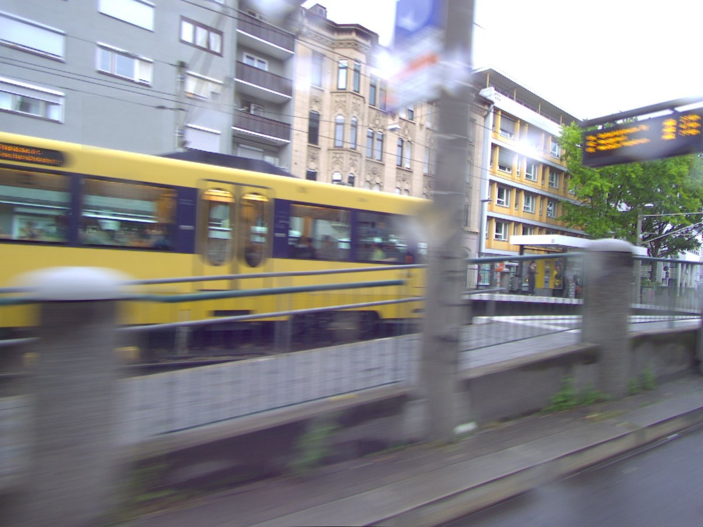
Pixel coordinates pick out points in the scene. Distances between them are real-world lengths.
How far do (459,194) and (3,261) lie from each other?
283 inches

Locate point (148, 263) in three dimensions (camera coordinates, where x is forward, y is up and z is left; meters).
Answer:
(7.78, 0.00, 3.70)

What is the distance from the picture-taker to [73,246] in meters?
7.18

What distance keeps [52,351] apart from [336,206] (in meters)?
6.07

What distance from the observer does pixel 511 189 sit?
44.5 meters

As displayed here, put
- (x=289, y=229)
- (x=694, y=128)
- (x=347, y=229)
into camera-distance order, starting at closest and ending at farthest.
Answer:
(x=694, y=128) < (x=289, y=229) < (x=347, y=229)

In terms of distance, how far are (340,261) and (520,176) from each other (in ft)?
134

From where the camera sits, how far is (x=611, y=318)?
4.66 metres

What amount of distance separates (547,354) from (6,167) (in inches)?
317

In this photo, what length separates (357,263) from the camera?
10.2 meters

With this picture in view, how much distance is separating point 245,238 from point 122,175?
2.44 meters

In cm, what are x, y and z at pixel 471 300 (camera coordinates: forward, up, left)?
(370, -30, -102)

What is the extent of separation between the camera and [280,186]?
30.0 feet

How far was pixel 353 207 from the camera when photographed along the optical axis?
10095mm

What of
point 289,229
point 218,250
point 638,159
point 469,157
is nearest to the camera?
point 469,157

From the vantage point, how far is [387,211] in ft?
34.8

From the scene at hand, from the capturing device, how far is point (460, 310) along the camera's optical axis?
3378mm

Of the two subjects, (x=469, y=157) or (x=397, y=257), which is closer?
(x=469, y=157)

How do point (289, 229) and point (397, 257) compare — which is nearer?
point (289, 229)

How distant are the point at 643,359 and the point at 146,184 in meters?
7.99

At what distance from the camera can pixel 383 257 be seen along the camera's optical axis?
11.4 m

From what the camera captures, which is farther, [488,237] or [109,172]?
[488,237]

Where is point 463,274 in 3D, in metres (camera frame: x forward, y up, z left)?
(3.42, -0.08, -0.88)
